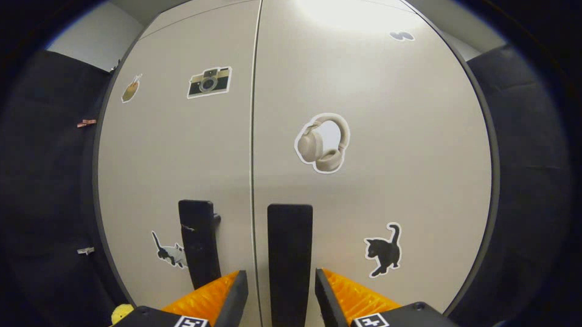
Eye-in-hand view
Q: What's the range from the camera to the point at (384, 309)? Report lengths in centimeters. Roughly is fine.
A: around 6 cm
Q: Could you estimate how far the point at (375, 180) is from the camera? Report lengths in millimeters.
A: around 155 mm
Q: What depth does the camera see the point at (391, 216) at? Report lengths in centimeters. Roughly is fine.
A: around 15 cm
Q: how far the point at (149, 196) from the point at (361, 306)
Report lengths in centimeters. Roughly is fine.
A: around 24 cm
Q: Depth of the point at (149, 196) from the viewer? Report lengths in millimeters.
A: around 164 mm
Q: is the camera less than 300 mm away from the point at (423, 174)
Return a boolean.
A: true
